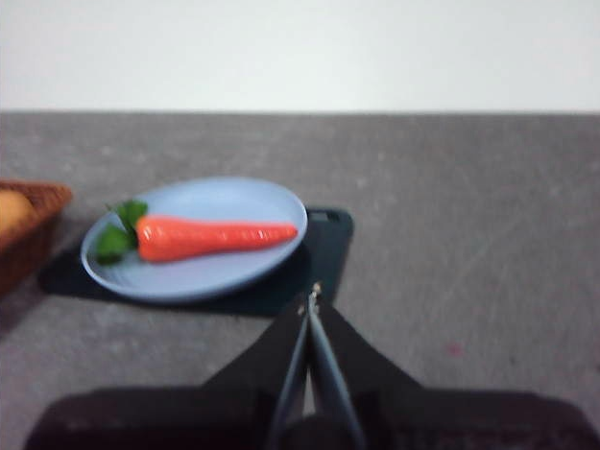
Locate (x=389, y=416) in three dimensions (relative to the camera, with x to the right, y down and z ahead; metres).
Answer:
(0.011, 0.024, 0.054)

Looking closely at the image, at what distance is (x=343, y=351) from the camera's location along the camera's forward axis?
93 mm

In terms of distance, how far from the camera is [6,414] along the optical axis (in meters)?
0.281

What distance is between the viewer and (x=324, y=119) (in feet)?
2.443

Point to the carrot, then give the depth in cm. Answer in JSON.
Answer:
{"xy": [210, 238], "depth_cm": 38.4}

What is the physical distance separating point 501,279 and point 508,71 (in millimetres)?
457

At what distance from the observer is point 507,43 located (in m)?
0.654

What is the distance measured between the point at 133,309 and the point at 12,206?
0.498 feet

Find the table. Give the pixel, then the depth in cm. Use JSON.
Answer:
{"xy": [493, 242], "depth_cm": 40.1}

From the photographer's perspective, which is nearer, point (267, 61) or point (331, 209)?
point (331, 209)

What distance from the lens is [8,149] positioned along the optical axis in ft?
2.355

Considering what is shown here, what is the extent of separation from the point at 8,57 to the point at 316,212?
789mm

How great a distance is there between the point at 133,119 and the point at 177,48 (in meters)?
0.152

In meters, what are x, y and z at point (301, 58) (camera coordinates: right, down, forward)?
(0.003, -0.286, 0.739)

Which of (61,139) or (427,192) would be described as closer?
(427,192)

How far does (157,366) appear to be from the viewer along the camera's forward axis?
30.8cm

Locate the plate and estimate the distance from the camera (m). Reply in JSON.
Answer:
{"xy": [235, 198], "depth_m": 0.473}

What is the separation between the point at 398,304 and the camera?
0.341 metres

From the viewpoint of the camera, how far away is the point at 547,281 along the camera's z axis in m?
0.350

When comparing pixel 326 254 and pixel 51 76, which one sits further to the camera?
pixel 51 76
